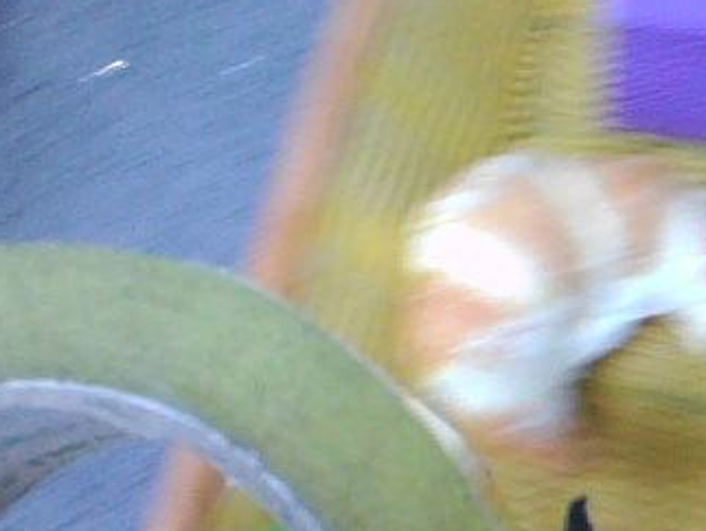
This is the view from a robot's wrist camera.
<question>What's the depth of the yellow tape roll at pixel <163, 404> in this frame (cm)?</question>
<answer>8.9 centimetres.</answer>
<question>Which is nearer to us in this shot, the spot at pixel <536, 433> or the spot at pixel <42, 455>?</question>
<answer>The spot at pixel <42, 455>.</answer>
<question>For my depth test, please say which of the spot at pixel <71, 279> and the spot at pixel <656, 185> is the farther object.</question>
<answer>The spot at pixel <656, 185>.</answer>
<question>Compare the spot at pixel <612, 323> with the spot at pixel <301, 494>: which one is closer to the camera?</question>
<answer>The spot at pixel <301, 494>.</answer>
